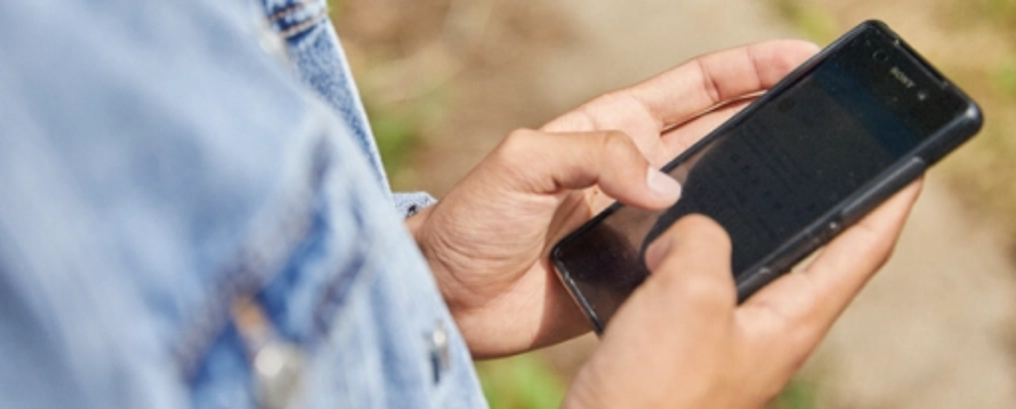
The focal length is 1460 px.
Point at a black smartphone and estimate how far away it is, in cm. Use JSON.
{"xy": [787, 168], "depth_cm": 44.8}
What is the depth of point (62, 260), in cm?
27.5
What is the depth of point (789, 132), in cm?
45.7
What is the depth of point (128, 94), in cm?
27.8
